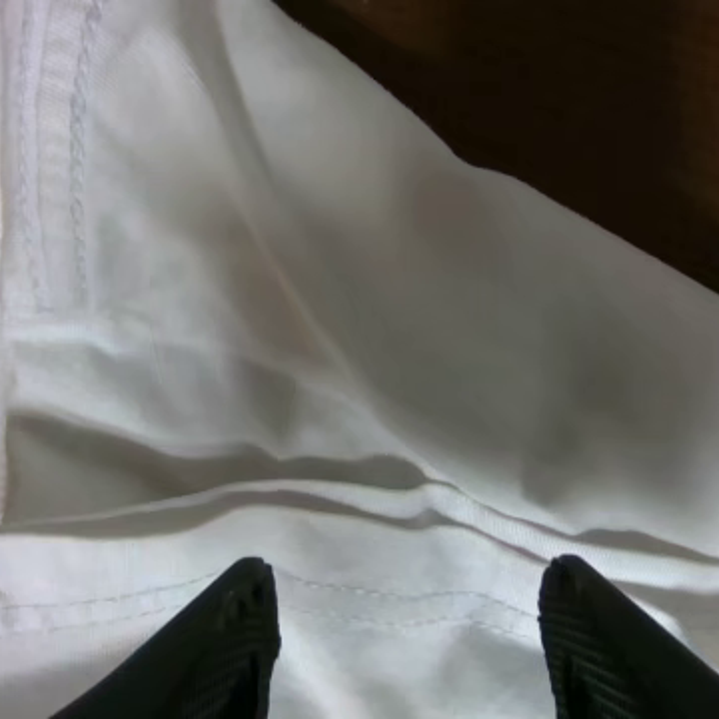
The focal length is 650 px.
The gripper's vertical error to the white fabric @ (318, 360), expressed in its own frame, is 1.8 cm up.
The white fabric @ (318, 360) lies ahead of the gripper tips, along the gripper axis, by 3.9 cm.
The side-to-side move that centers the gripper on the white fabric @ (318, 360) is 1.7 cm to the left.
